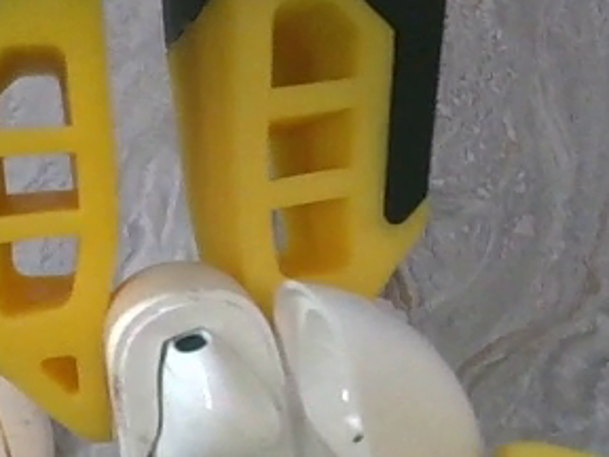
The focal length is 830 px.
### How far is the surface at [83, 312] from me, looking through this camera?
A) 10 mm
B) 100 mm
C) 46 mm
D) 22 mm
B) 100 mm

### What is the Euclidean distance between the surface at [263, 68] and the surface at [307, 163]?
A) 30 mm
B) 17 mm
B) 17 mm

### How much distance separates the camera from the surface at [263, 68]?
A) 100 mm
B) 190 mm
A) 100 mm

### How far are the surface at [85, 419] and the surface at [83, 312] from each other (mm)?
16 mm.

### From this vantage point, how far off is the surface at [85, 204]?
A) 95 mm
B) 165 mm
A) 95 mm

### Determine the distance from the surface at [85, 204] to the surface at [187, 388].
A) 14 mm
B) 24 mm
B) 24 mm

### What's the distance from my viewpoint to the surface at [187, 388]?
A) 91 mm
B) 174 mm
A) 91 mm

